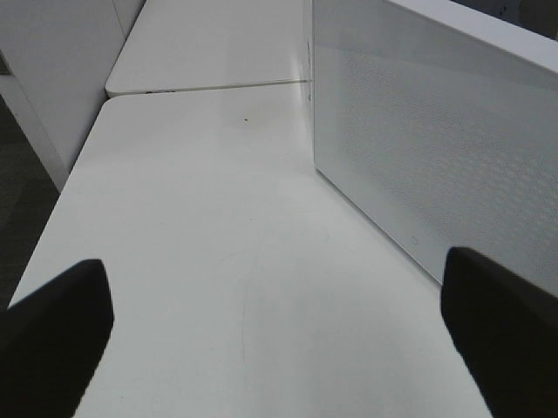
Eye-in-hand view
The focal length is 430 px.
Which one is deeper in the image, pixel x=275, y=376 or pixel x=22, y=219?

pixel x=22, y=219

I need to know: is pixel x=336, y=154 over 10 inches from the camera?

yes

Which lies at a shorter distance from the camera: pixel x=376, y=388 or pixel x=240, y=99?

pixel x=376, y=388

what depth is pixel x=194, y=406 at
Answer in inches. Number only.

14.4

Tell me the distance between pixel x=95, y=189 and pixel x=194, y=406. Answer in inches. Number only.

13.0

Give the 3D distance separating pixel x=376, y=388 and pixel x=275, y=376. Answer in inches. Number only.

3.4

